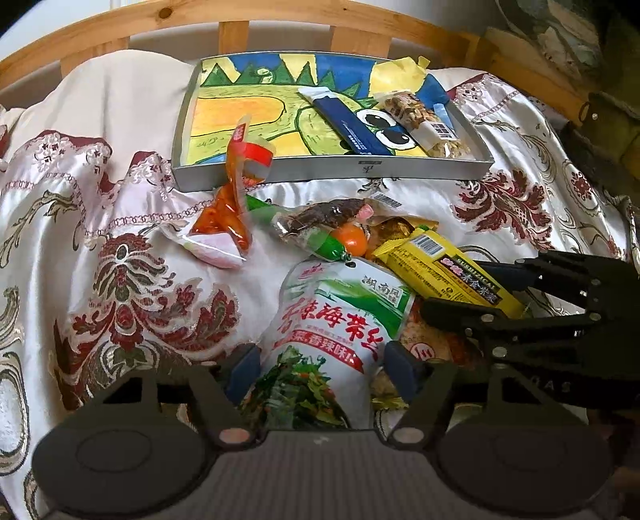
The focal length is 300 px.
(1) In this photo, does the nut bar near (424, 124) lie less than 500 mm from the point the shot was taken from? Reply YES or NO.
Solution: YES
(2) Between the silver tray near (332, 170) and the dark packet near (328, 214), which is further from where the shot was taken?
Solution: the silver tray
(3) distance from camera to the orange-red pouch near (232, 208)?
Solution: approx. 20.2 cm
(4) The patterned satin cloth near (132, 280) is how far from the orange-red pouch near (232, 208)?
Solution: approx. 8.8 cm
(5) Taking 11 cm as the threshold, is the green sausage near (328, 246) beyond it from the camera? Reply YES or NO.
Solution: YES
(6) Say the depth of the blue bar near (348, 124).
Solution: approx. 31.2 cm
